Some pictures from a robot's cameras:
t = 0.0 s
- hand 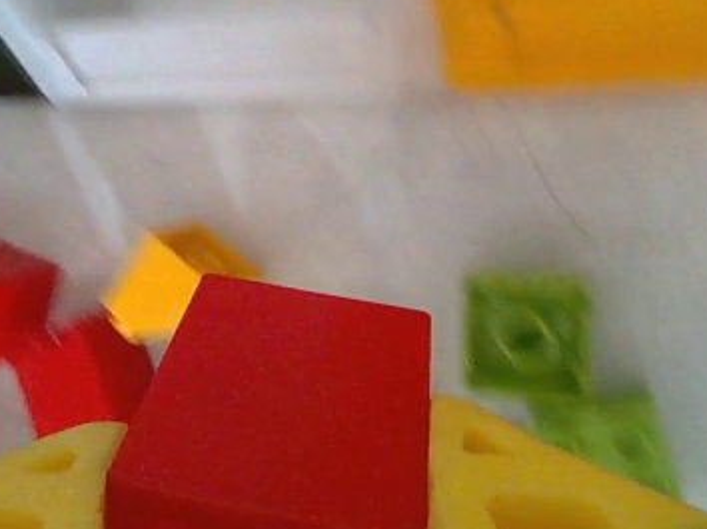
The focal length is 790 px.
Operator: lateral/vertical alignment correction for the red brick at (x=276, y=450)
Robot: right by 0.1 cm, then up by 1.6 cm
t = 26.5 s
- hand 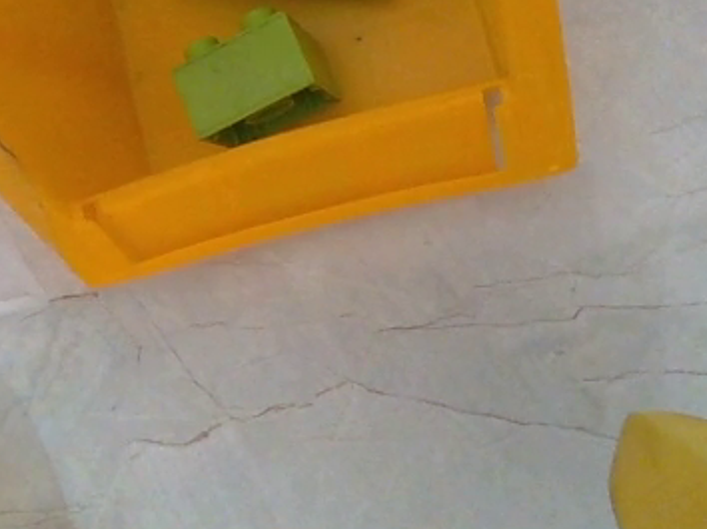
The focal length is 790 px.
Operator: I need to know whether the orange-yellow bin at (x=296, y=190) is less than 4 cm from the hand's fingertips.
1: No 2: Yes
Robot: 1
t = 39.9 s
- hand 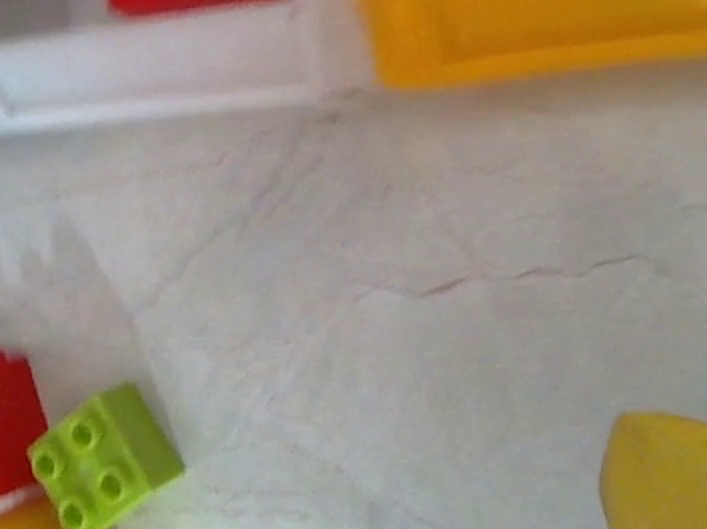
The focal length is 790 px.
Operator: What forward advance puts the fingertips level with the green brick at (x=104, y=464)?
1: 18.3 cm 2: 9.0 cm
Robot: 2
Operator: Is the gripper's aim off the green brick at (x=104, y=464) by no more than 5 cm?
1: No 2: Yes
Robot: 1
